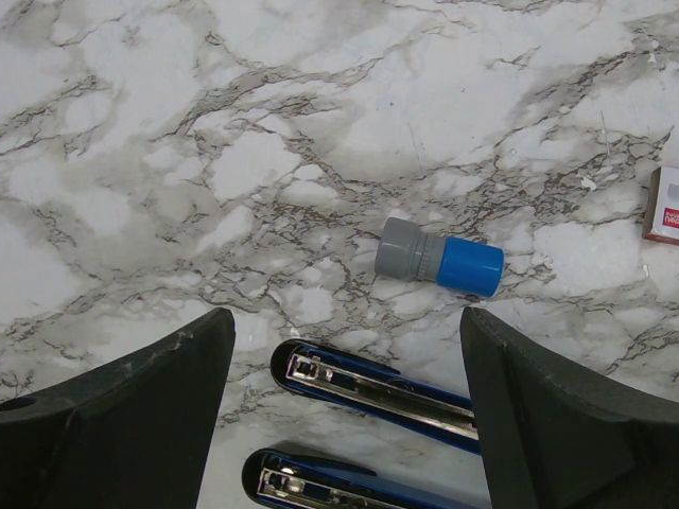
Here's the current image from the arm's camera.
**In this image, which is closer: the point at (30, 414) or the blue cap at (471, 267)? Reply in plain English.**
Looks like the point at (30, 414).

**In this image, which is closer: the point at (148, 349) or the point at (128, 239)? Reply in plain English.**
Looks like the point at (148, 349).

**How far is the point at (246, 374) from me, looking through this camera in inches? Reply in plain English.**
It's roughly 11 inches from the lens.

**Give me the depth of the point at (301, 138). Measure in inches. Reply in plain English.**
Looks like 11 inches.

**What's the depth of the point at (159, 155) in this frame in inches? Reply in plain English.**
The point at (159, 155) sits about 12 inches away.

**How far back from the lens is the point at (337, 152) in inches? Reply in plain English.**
It's about 11 inches away.

